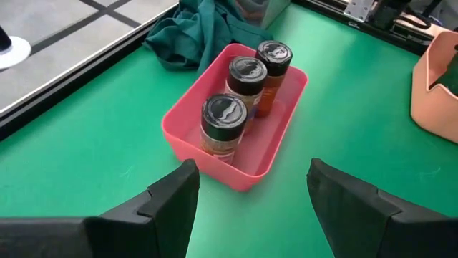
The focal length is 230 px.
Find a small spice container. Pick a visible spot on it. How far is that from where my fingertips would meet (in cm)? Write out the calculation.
Where the fingertips would meet: at (252, 171), depth ≈ 11.0 cm
Small spice container: at (225, 111), depth ≈ 21.9 cm
Ahead = object depth − fingertip depth = 21.9 − 11.0 = 10.9 cm
Right of the fingertips ≈ -1.6 cm
Down from the fingertips ≈ -3.8 cm
Straight-line distance = √(ahead² + right² + down²) = √(10.9² + (-1.6)² + (-3.8)²) = 11.7 cm
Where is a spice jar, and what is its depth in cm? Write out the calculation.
Position in the image: (247, 76)
Edge pixels: (225, 88), (260, 98)
Size in pixels = √((260 − 225)² + (98 − 88)²) = 36 px
True size ≈ 4.1 cm
Depth = focal length × true size / size in pixels = 230 × 4.1 / 36 = 26.2 cm
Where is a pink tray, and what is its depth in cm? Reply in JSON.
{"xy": [242, 174], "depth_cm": 23.3}
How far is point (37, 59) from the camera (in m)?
1.496
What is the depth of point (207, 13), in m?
0.351
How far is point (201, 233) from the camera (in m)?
0.258
